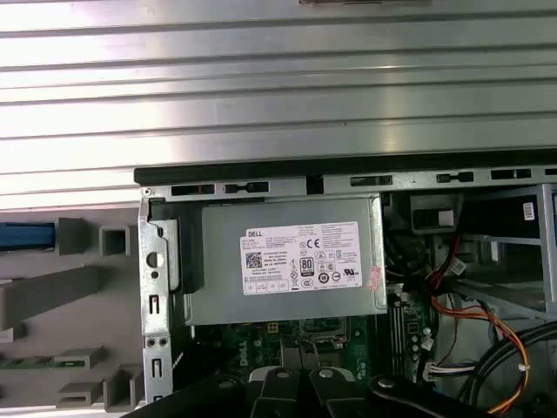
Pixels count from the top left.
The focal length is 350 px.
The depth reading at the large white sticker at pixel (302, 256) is 22.2 centimetres.
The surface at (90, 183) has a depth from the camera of 37.8 centimetres.
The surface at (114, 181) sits 37.9 centimetres from the camera.
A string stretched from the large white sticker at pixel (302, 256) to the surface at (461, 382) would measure 23.6 centimetres.
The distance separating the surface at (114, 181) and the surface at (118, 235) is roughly 6.7 centimetres.
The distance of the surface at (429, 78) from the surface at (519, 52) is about 11.0 centimetres.
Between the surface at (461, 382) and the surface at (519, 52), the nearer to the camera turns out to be the surface at (461, 382).
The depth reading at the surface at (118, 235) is 35.1 centimetres.
